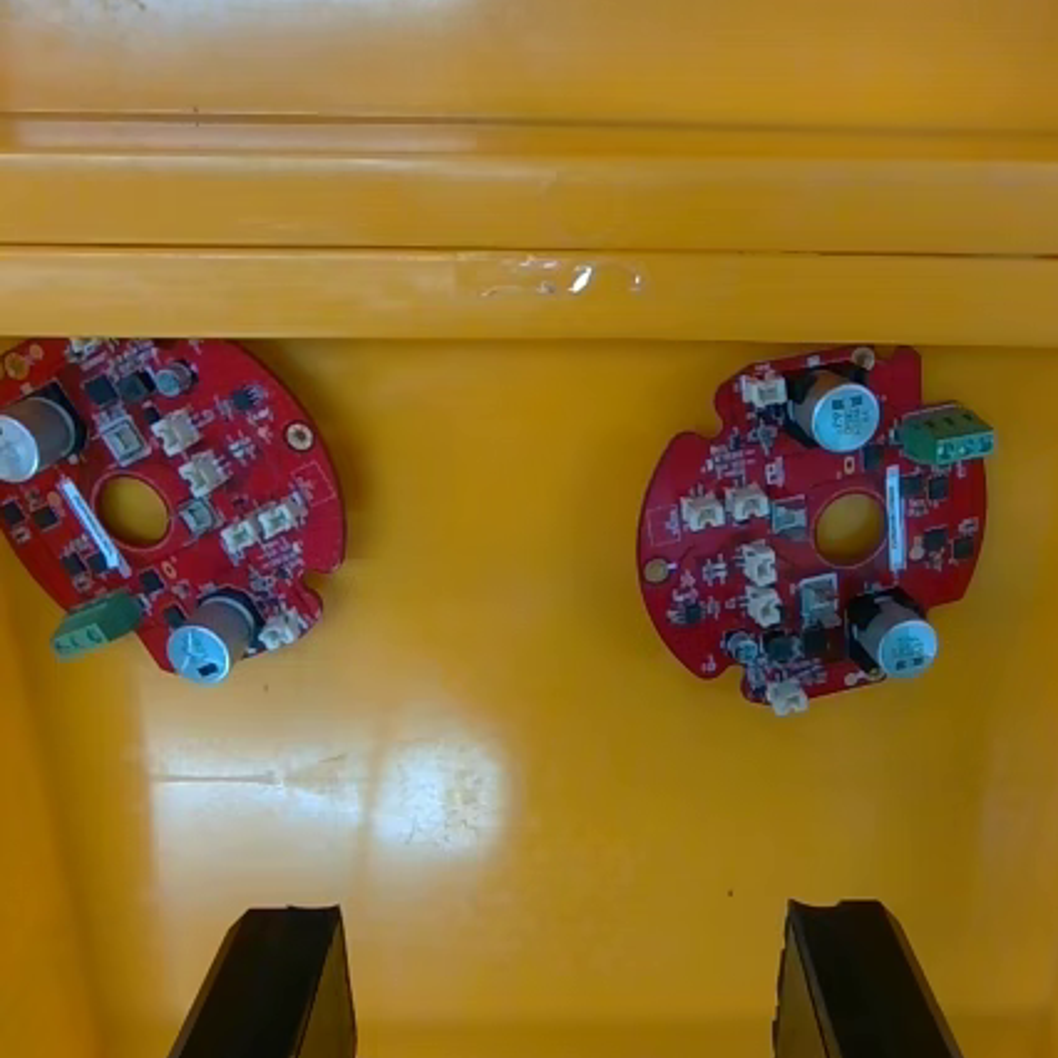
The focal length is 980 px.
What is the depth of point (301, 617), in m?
0.240
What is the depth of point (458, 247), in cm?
16.1
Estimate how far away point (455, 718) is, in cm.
26.5
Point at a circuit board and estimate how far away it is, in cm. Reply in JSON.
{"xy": [731, 540], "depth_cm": 23.4}
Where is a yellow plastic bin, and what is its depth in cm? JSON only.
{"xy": [709, 43], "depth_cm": 21.0}
